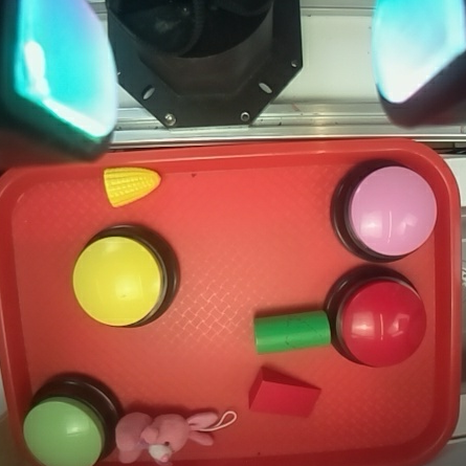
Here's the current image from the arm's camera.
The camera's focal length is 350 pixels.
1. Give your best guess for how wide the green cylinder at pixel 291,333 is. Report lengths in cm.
2.8
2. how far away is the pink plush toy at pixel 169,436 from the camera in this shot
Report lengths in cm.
28.0
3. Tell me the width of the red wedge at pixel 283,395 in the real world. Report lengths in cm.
3.3
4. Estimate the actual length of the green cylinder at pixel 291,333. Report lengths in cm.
6.0
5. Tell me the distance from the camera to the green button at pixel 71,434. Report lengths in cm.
27.6
